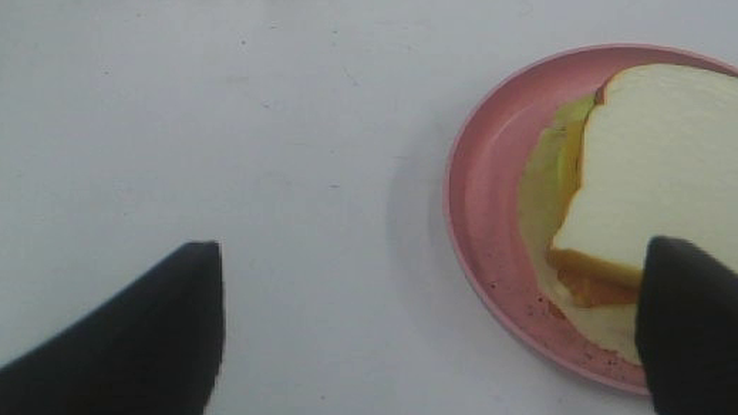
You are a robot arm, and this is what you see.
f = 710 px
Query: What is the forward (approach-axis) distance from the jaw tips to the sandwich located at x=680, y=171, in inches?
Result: 8.4 inches.
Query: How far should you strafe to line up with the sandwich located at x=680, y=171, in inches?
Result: Right: 5.0 inches.
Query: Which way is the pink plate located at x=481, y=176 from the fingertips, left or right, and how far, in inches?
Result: Right: 1.4 inches.
